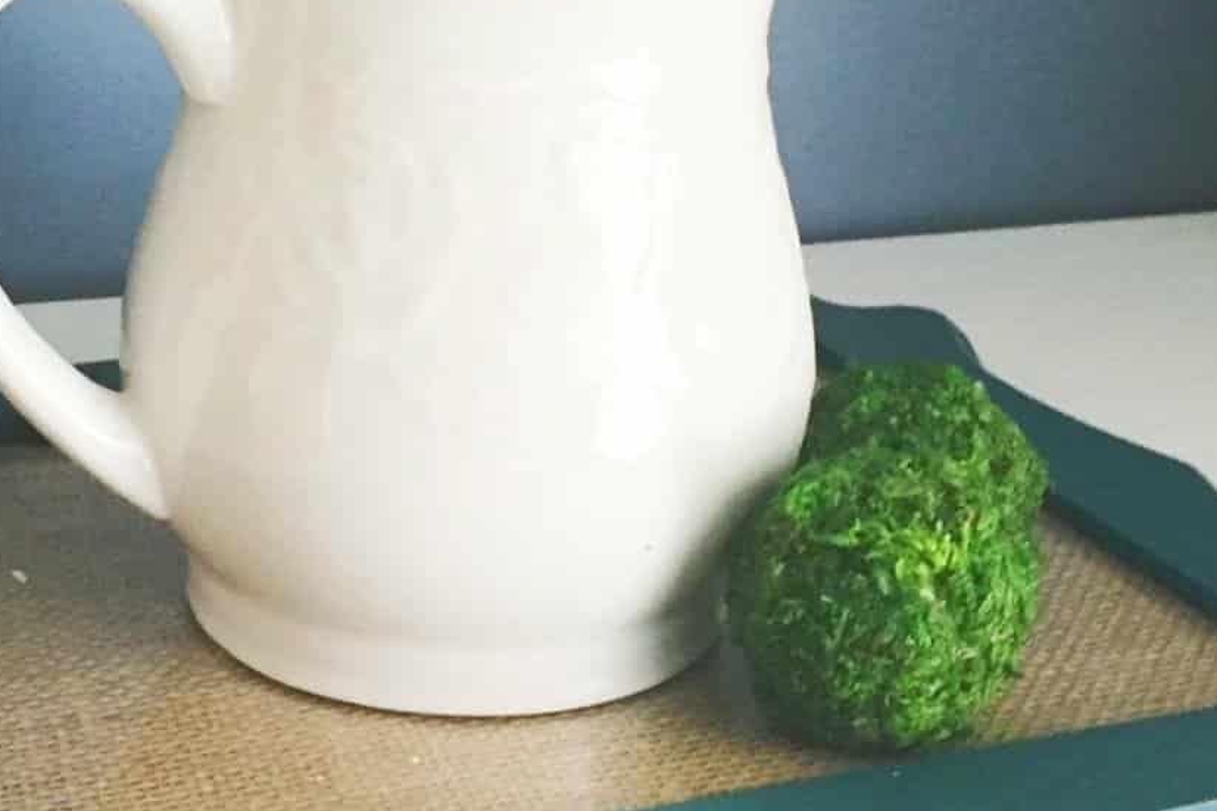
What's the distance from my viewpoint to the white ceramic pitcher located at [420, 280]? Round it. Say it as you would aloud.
seventy-seven centimetres
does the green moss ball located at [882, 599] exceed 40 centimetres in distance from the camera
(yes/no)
yes
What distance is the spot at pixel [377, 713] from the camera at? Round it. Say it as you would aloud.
seventy-nine centimetres
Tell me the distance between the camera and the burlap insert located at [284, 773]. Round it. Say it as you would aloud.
seventy-seven centimetres
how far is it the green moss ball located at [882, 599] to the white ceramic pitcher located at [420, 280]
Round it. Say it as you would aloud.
eleven centimetres
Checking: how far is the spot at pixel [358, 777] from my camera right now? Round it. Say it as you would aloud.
seventy-seven centimetres
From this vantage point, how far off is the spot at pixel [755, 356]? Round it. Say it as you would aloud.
eighty centimetres
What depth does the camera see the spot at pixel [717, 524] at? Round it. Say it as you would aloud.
seventy-nine centimetres
